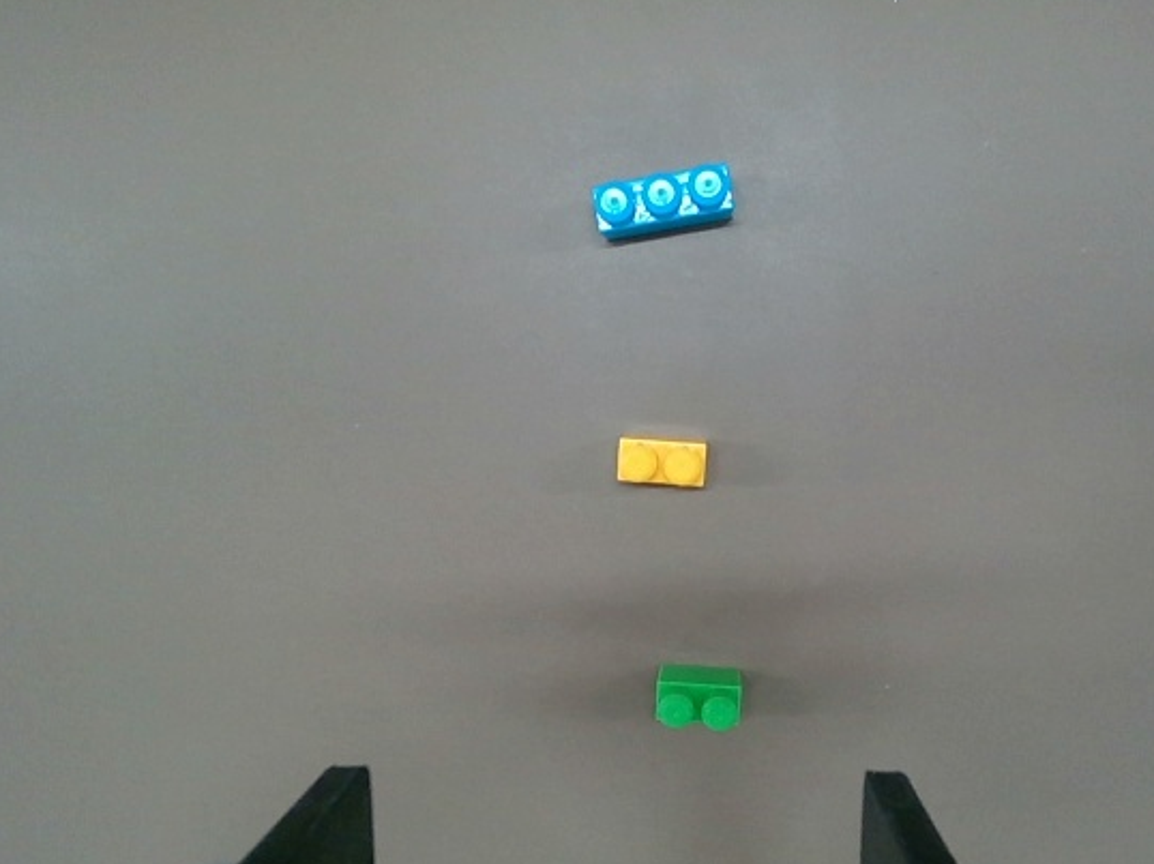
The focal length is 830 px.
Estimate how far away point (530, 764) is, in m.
0.672
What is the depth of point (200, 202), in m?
0.614
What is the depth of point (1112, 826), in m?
0.662
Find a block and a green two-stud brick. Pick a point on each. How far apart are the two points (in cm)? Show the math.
Block: pixel (689, 198), depth ≈ 56.7 cm
Green two-stud brick: pixel (693, 691), depth ≈ 61.8 cm
Offset in the image plane ≈ 35.0 cm
Depth offset = 61.8 - 56.7 = 5.1 cm
Total distance = √(offset in the image plane² + depth offset²) = √(35.0² + 5.1²) = 35.4 cm
